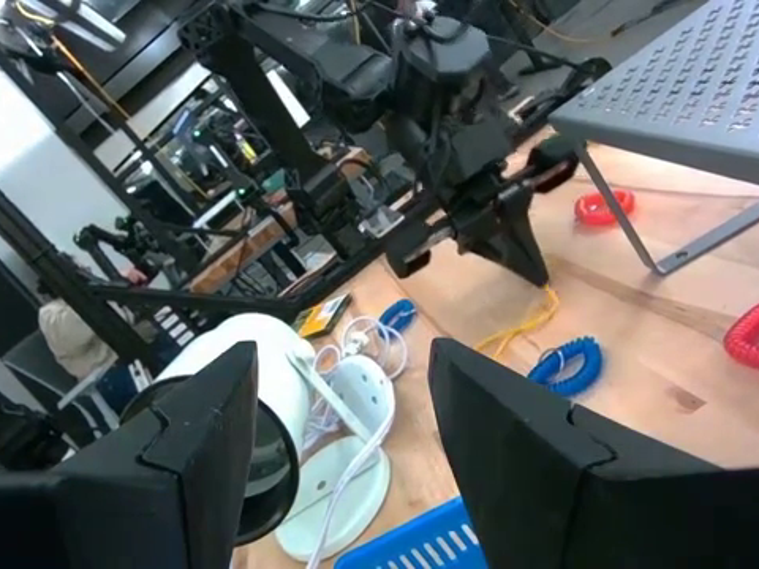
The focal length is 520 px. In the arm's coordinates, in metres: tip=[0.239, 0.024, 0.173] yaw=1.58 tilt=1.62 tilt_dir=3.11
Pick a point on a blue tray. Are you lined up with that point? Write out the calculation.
Blue tray: at (432, 542)
Where the gripper would land if it went straight down: below the picture
Error right in the picture ~ -0.056 m
Error up in the picture ~ 0.102 m
Picture right, in the arm's axes = (cos(yaw), sin(yaw)) = (cos(1.58), sin(1.58)) = (-0.009, 1.000)
Picture up, in the arm's axes = (-sin(yaw), cos(yaw)) = (-1.000, -0.009)
Move = error right * picture right + error up * picture up = -0.056 * (-0.009, 1.000) + 0.102 * (-1.000, -0.009) = (-0.101, -0.057) m
New position = tip + move = (0.239, 0.024) + (-0.101, -0.057) = (0.138, -0.033) m
Length of the move = sqrt((-0.101)**2 + (-0.057)**2) = 0.116 m
Lined up (within 0.02 m)? 0.116 >= 0.02, so no
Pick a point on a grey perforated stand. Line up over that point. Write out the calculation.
Grey perforated stand: at (704, 105)
Where the gripper would land if it went straight down: below the picture
Error right in the picture ~ 0.156 m
Error up in the picture ~ 0.127 m
Picture right, in the arm's axes = (cos(yaw), sin(yaw)) = (cos(1.58), sin(1.58)) = (-0.009, 1.000)
Picture up, in the arm's axes = (-sin(yaw), cos(yaw)) = (-1.000, -0.009)
Move = error right * picture right + error up * picture up = 0.156 * (-0.009, 1.000) + 0.127 * (-1.000, -0.009) = (-0.128, 0.155) m
New position = tip + move = (0.239, 0.024) + (-0.128, 0.155) = (0.111, 0.179) m
Length of the move = sqrt((-0.128)**2 + 0.155**2) = 0.201 m
Lined up before the move (within 0.02 m)? 0.201 >= 0.02, so no
